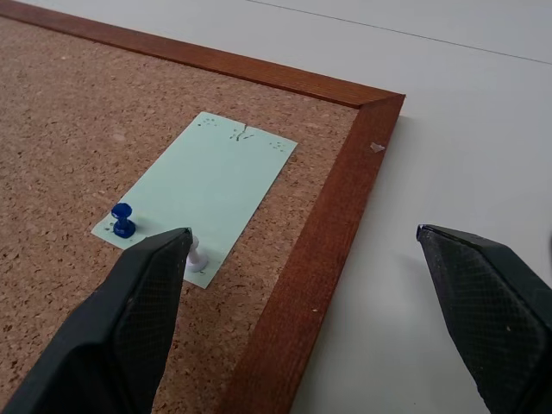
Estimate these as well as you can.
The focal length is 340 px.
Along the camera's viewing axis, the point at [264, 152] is 14.8 centimetres out.
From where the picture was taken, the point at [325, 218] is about 12.5 centimetres away.
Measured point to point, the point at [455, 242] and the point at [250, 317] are 6.2 centimetres apart.
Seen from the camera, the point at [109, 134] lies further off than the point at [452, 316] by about 7.1 centimetres.
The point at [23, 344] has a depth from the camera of 10.1 centimetres.
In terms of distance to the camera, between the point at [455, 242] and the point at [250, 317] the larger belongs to the point at [250, 317].
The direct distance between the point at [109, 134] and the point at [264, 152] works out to 7.3 centimetres.
